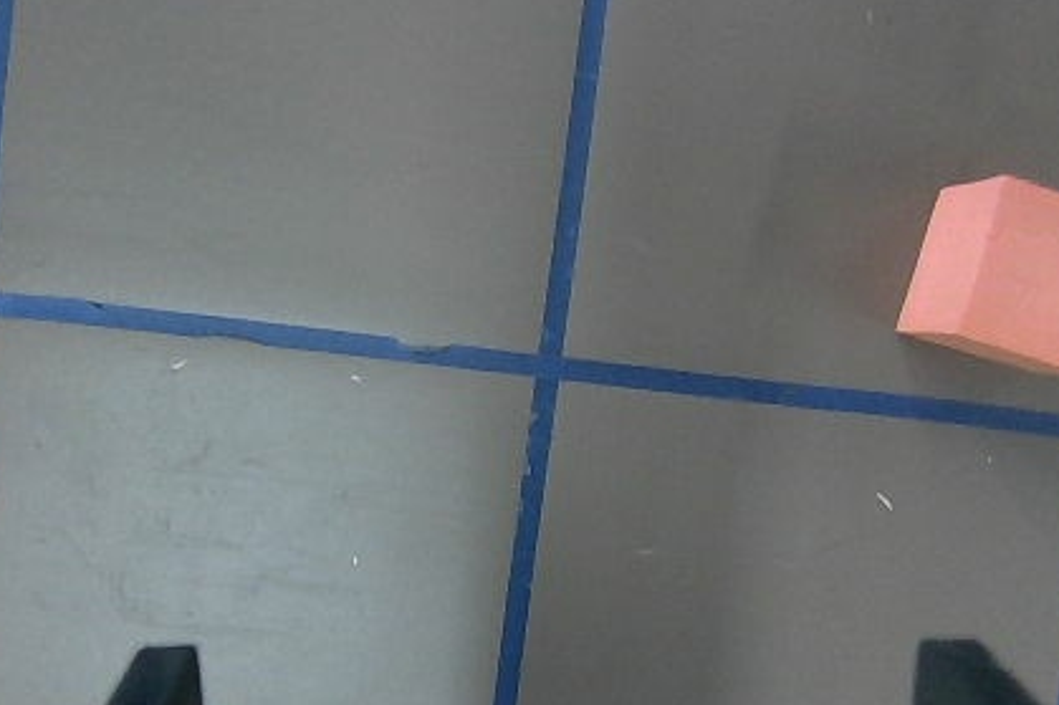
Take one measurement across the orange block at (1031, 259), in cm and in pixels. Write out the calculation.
True size ≈ 6.4 cm
Edges: (1002, 360), (1052, 190)
Apparent size = sqrt((1052 - 1002)^2 + (360 - 190)^2) = 177 px
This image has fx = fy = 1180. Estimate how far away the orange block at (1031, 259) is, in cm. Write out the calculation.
Depth = focal length * true size / apparent size = 1180 * 6.4 / 177 = 42.7 cm
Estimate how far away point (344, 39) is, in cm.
48.3
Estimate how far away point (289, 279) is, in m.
0.49
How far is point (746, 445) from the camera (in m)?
0.50
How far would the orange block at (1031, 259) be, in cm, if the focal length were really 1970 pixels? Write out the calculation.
Depth = focal length * true size / apparent size = 1970 * 6.4 / 177 = 71.2 cm
